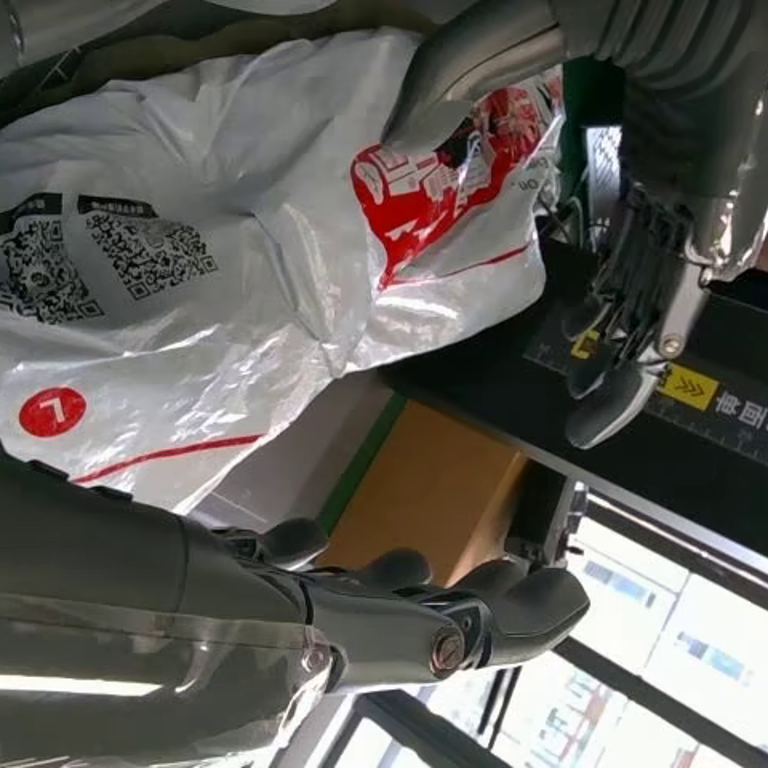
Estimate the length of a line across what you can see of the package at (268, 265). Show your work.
True size: about 12.7 cm
Edge pixels: (156, 78), (335, 376)
Apparent size = sqrt((335 - 156)^2 + (376 - 78)^2) = 348 px
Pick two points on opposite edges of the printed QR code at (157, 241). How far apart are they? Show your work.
True size: about 3.0 cm
Edge pixels: (109, 259), (192, 229)
Apparent size = sqrt((192 - 109)^2 + (259 - 229)^2) = 88 px
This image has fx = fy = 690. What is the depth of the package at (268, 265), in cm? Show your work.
Depth = focal length * true size / apparent size = 690 * 12.7 / 348 = 25.2 cm
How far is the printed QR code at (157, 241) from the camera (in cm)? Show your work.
Depth = focal length * true size / apparent size = 690 * 3.0 / 88 = 23.5 cm
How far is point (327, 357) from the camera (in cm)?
28.1
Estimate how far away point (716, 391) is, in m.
0.437
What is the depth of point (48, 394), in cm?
21.7
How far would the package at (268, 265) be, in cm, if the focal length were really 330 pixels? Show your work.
Depth = focal length * true size / apparent size = 330 * 12.7 / 348 = 12.0 cm
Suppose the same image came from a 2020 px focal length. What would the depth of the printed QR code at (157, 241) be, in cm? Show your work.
Depth = focal length * true size / apparent size = 2020 * 3.0 / 88 = 68.9 cm
